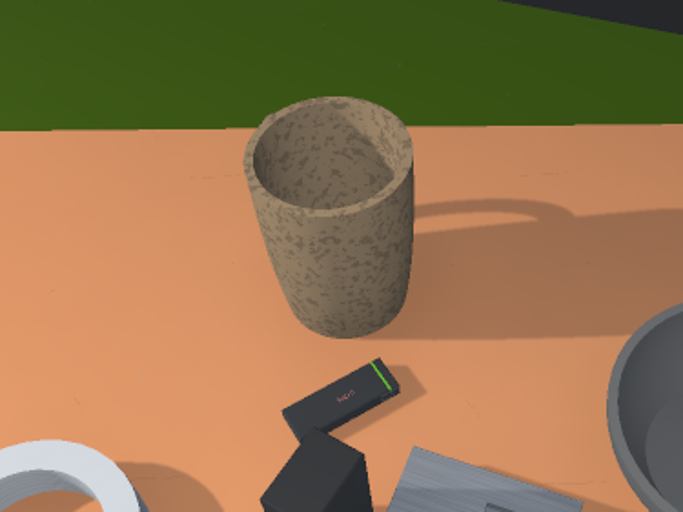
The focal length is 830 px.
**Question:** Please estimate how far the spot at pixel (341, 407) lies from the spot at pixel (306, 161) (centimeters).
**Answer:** 13 cm.

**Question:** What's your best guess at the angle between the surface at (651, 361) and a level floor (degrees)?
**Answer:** 65°.

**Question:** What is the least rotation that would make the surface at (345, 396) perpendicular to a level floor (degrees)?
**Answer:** 90°.

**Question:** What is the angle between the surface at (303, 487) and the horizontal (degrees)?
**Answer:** 0°.

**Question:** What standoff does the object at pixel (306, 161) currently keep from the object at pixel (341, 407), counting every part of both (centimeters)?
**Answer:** 2 cm.

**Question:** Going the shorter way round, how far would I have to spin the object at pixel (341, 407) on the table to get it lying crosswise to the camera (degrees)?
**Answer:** 30°.

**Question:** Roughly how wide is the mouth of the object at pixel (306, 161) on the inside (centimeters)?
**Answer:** 7 cm.

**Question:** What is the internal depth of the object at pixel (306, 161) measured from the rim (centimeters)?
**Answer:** 9 cm.

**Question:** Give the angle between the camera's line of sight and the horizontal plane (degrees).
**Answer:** 50°.

